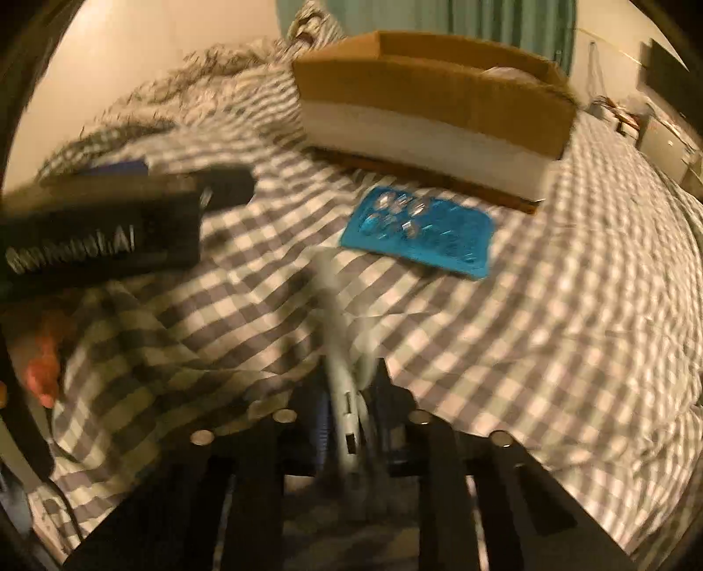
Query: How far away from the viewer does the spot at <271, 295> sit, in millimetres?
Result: The spot at <271, 295> has a depth from the camera of 156 millimetres.
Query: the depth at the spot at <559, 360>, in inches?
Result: Measured from the camera, the spot at <559, 360> is 4.1 inches away.
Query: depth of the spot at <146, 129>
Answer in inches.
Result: The depth of the spot at <146, 129> is 11.7 inches.
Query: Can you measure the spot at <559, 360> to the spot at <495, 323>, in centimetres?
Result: The 3D distance between the spot at <559, 360> and the spot at <495, 323> comes to 4.1 centimetres.
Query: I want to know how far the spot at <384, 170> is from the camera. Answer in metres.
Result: The spot at <384, 170> lies at roughly 0.214 metres from the camera.
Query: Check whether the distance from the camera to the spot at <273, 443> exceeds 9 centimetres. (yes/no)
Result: No.
